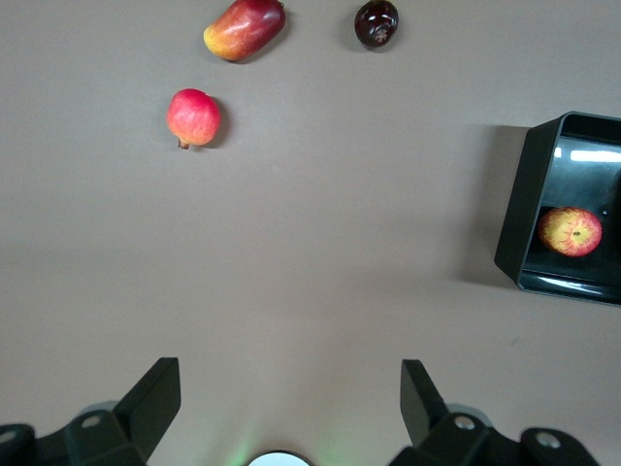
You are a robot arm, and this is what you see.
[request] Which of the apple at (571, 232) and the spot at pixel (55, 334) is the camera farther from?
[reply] The spot at pixel (55, 334).
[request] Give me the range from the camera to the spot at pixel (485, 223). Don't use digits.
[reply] Sixty-one centimetres.
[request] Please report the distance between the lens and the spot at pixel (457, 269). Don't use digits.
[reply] Sixty-two centimetres.
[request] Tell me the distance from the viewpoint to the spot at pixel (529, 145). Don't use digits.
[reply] Fifty-six centimetres.
